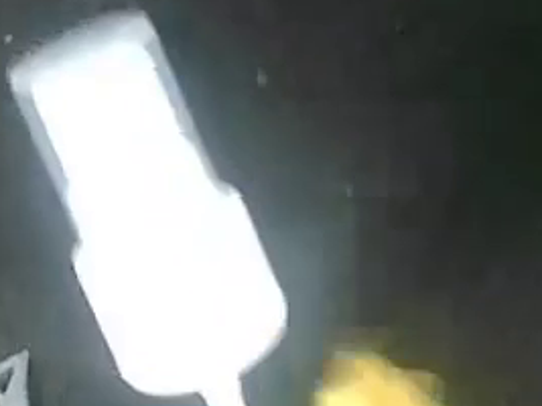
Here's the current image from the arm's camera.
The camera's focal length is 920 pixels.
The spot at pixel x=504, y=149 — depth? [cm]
12.3

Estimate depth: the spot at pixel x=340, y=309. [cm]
13.0

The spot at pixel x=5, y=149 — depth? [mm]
110

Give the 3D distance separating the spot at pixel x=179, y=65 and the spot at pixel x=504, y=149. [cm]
4.3

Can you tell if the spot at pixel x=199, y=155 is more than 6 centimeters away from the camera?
yep

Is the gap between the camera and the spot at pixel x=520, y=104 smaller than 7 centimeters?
nope

